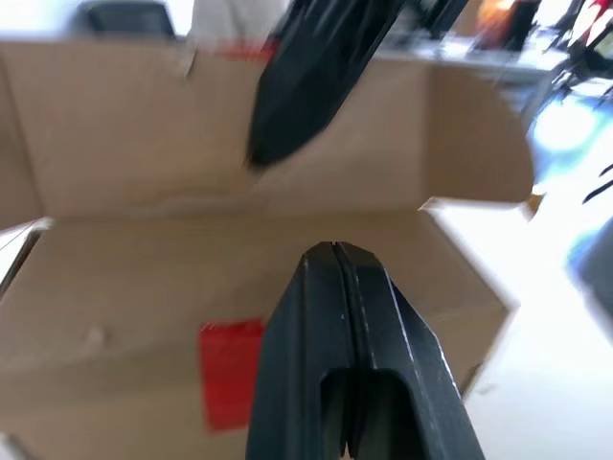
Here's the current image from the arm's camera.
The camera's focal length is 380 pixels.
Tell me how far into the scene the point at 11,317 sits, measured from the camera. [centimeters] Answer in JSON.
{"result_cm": 10.0}
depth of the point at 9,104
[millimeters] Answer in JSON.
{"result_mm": 133}
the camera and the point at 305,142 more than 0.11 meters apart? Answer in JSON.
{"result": true}
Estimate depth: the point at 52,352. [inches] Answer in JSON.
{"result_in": 3.6}
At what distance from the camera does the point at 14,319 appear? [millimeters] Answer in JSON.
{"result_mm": 99}
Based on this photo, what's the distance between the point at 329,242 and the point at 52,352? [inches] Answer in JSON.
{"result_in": 2.9}
